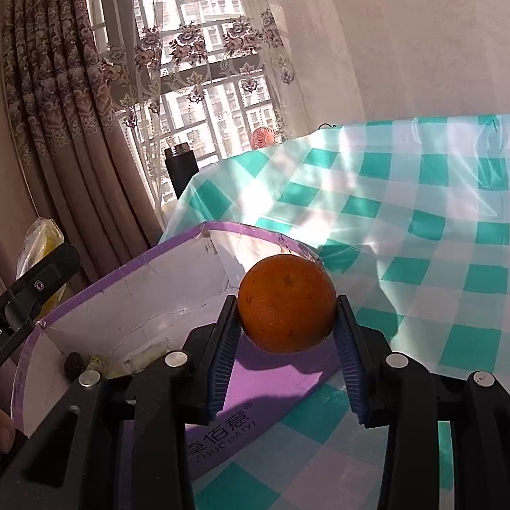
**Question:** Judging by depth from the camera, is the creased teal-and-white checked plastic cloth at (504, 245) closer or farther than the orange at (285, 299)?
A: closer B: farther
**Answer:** B

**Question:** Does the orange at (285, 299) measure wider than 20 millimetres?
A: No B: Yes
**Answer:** B

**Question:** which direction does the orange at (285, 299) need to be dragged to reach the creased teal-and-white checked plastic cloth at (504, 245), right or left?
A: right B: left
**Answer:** A

